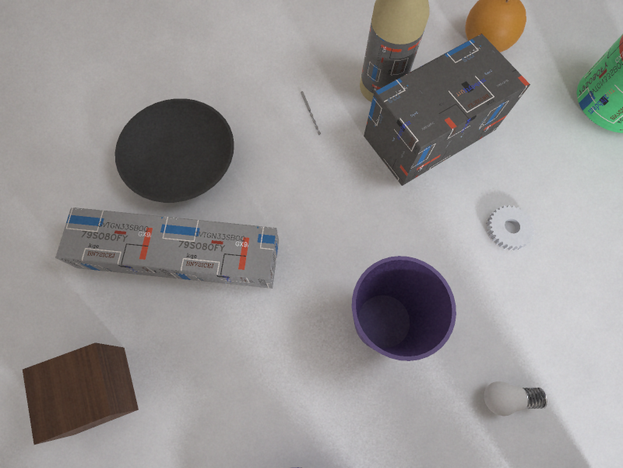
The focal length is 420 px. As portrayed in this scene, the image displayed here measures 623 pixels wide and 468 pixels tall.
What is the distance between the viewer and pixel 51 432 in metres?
0.305

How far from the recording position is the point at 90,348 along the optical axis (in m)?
0.324

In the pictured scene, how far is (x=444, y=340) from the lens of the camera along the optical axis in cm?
29.8

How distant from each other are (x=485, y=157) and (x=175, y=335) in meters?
0.357

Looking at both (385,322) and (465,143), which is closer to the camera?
(385,322)

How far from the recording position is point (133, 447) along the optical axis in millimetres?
352

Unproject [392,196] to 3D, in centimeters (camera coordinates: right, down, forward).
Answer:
(8.2, -3.8, 42.9)

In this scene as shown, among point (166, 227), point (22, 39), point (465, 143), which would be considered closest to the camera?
point (166, 227)

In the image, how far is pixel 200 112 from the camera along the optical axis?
438 millimetres

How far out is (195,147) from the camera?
0.439 metres

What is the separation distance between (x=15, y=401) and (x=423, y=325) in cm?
35.4

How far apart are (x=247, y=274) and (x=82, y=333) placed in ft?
0.534

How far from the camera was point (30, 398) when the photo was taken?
31.2 cm

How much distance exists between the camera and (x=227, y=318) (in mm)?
387

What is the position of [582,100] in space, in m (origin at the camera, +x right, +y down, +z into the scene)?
(0.293, -0.144, 0.455)

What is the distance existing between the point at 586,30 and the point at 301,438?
0.552 meters

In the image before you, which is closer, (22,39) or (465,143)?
(465,143)

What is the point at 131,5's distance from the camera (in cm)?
50.5

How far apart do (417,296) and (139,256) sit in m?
0.241

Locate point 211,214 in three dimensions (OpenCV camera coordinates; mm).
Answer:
(-100, -19, 420)

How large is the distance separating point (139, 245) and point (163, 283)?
0.156 ft

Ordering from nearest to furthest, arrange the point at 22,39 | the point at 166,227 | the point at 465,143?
1. the point at 166,227
2. the point at 465,143
3. the point at 22,39
